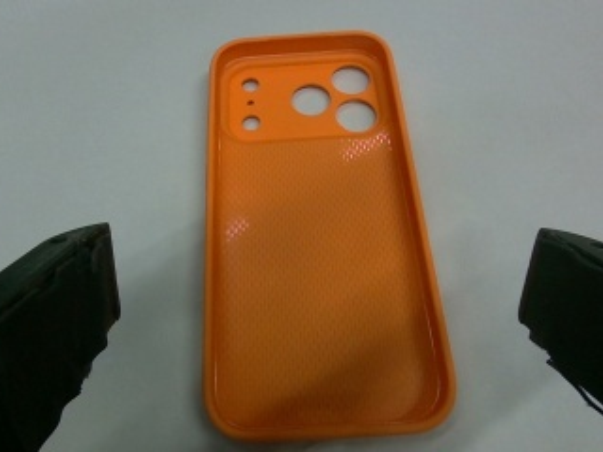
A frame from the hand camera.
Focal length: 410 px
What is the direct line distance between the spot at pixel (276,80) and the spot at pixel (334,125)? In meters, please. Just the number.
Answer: 0.034
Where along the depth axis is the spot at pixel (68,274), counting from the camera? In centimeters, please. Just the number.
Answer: 6.9
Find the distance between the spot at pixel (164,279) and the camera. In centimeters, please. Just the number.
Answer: 14.4
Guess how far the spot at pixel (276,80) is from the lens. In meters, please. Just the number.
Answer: 0.177
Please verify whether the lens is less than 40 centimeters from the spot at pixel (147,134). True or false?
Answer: true
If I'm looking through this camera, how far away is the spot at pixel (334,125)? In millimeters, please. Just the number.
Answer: 168
